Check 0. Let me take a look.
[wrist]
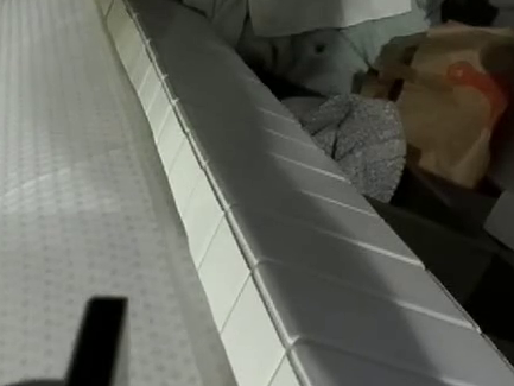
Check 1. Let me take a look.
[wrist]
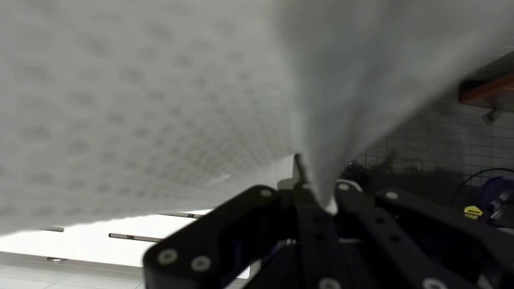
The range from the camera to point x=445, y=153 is 158 centimetres.
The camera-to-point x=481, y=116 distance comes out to 161 centimetres.
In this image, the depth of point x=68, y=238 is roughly 103 centimetres.
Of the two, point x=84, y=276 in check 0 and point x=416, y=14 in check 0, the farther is point x=416, y=14 in check 0.
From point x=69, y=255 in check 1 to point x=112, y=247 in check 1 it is 16 centimetres.
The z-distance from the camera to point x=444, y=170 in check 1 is 157 centimetres.
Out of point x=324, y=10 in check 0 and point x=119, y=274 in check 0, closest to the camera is point x=119, y=274 in check 0.
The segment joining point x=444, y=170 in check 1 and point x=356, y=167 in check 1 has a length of 48 centimetres.
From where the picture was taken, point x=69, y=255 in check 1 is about 102 centimetres away.
